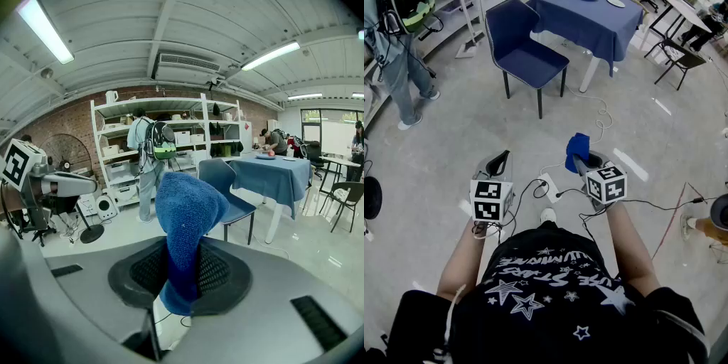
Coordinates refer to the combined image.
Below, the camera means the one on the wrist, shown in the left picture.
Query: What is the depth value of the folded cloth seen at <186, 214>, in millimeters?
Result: About 87 mm.
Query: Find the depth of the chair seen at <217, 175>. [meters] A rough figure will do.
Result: That's 1.06 m.
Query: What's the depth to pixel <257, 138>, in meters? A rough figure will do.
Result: I'd say 2.86 m.
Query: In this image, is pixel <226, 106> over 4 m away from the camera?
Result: No.
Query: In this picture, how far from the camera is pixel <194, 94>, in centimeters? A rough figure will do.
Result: I'd say 228 cm.
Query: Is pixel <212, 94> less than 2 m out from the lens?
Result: No.
